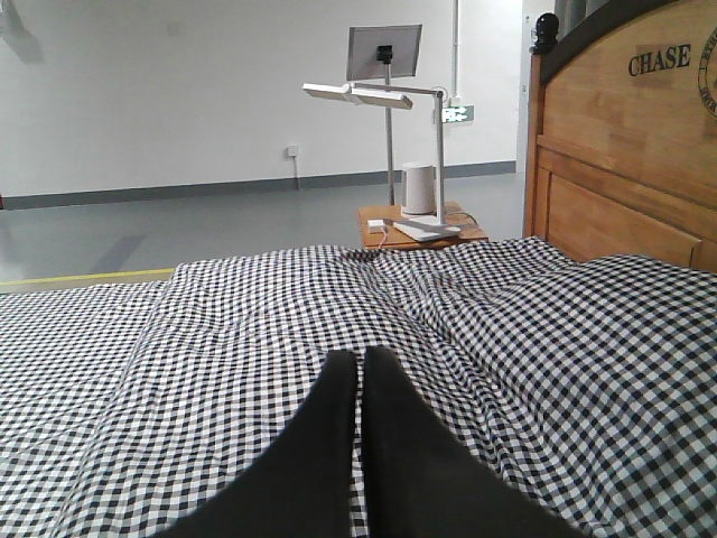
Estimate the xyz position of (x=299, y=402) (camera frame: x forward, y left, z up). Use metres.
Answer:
(0.813, 0.084, -0.219)

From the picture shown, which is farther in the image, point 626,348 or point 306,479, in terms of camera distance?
point 626,348

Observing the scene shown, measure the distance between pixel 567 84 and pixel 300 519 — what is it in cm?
140.5

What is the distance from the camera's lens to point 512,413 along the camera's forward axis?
814mm

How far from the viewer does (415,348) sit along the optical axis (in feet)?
3.22

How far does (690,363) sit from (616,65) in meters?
0.66

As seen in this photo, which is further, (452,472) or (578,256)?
(578,256)

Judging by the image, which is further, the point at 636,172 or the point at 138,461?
the point at 636,172

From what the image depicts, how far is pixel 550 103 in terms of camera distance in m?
1.41

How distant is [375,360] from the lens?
0.355 feet

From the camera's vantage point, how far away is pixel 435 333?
1.07 metres

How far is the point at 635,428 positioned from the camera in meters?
0.65

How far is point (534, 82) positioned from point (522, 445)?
1037 millimetres

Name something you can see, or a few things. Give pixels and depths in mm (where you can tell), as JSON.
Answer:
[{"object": "long plain white wall", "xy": [169, 91]}, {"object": "white desk lamp", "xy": [370, 94]}, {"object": "brown wooden headboard", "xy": [627, 168], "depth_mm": 1091}]

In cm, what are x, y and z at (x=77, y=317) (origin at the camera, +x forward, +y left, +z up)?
(137.0, 68.2, -15.8)

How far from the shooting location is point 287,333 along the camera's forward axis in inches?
41.06

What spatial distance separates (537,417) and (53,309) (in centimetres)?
121.4

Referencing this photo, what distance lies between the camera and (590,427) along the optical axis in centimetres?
69.7
